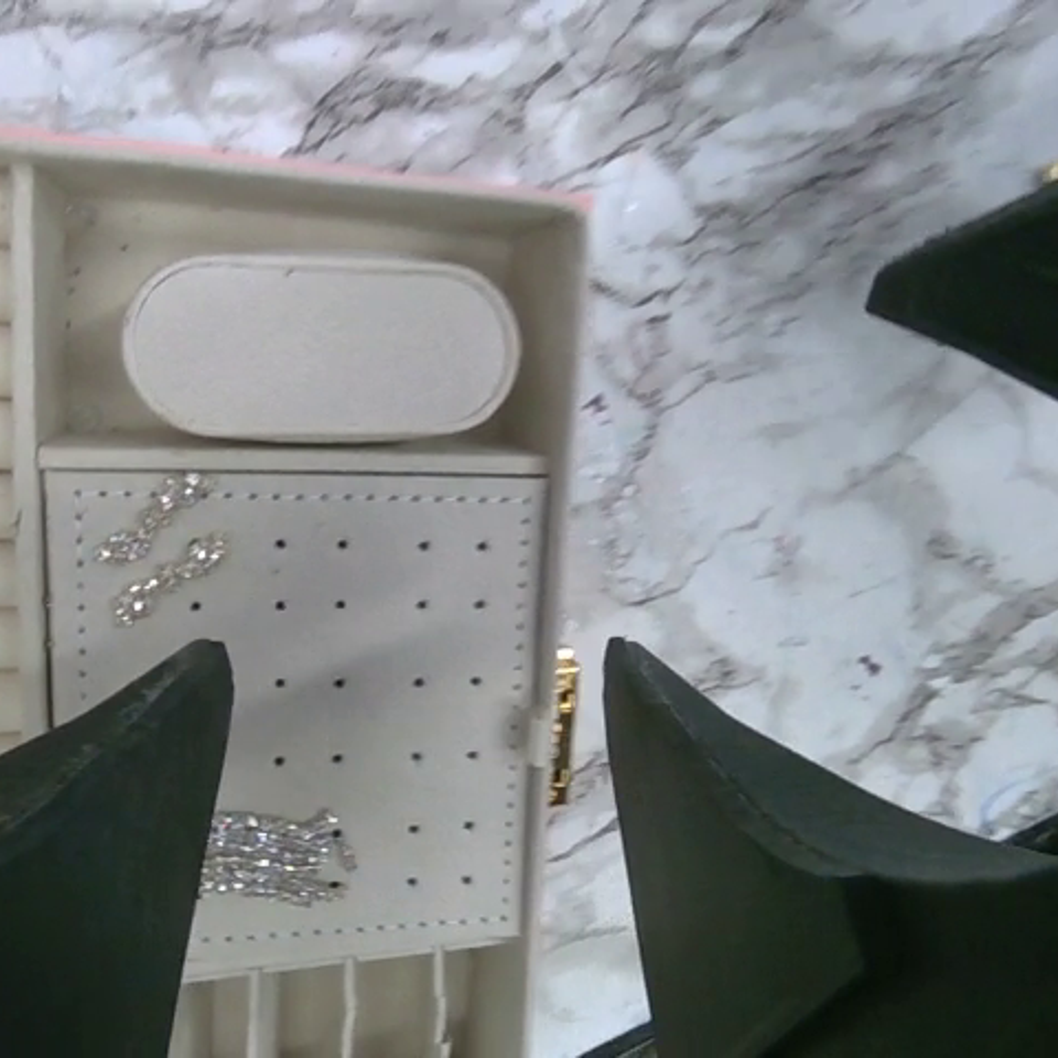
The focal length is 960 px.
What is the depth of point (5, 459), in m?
0.178
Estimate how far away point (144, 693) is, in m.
0.119
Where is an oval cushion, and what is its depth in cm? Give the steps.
Location: (322, 344)
Edges: (122, 349), (521, 349)
Size in pixels = 521 - 122 = 399 px
True size ≈ 7.2 cm
Depth = focal length * true size / size in pixels = 960 * 7.2 / 399 = 17.3 cm
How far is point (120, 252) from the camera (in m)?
0.198
